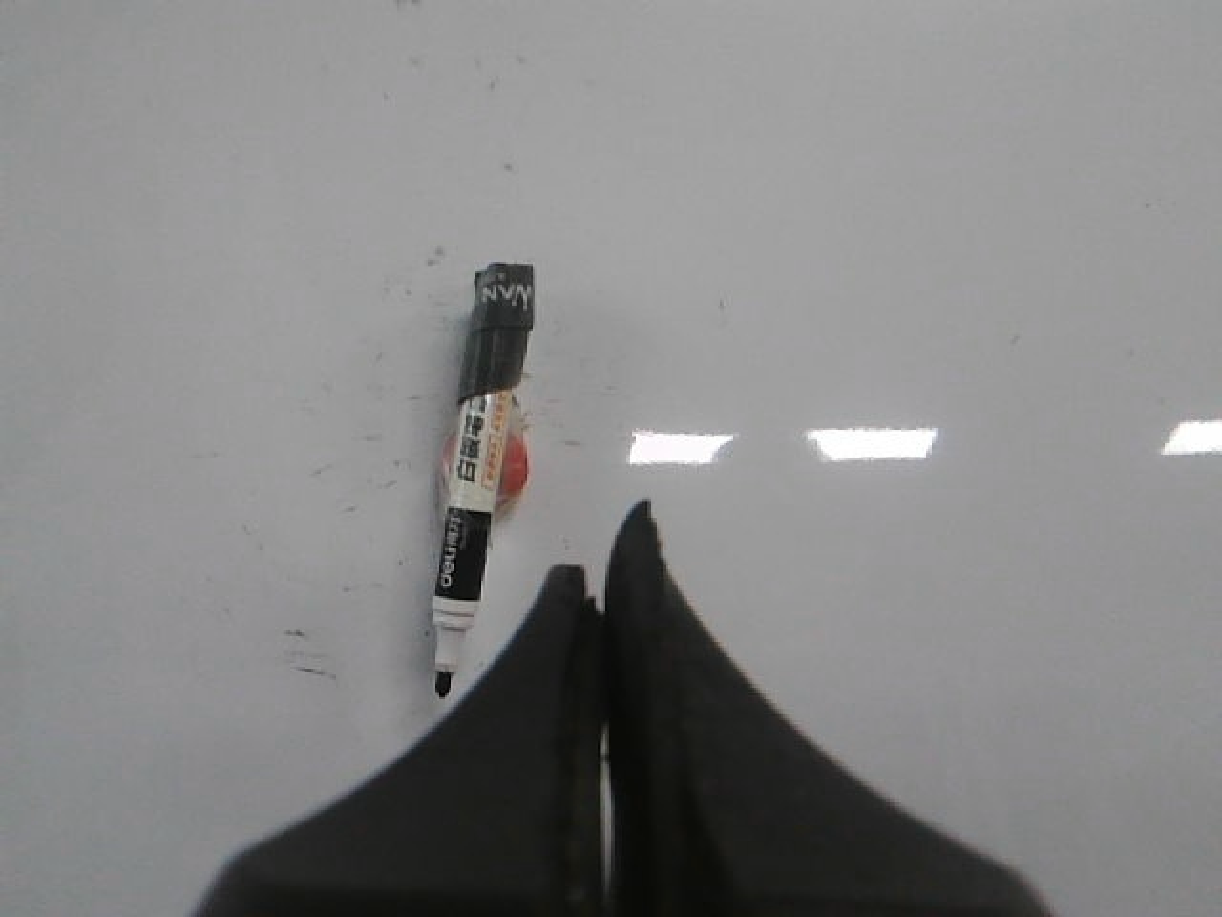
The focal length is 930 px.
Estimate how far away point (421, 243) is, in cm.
33.3
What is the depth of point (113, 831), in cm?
31.0
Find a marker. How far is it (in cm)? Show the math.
Location: (503, 319)
Edge pixels: (443, 696), (510, 264)
Apparent size = √((510 − 443)² + (696 − 264)²) = 437 px
Physical size ≈ 14.5 cm
Depth = focal length × physical size ÷ apparent size = 930 × 14.5 ÷ 437 = 30.9 cm
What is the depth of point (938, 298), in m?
0.338
